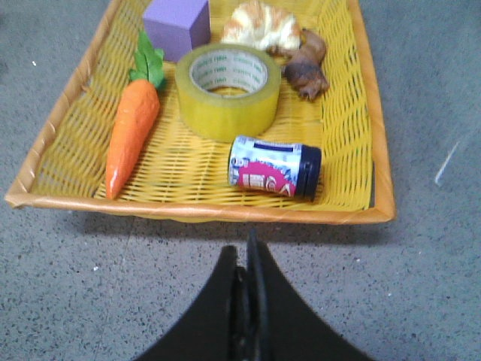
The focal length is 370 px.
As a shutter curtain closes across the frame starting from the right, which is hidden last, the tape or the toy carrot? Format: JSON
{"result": "the toy carrot"}
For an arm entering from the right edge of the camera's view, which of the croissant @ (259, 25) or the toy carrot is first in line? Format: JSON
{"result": "the croissant"}
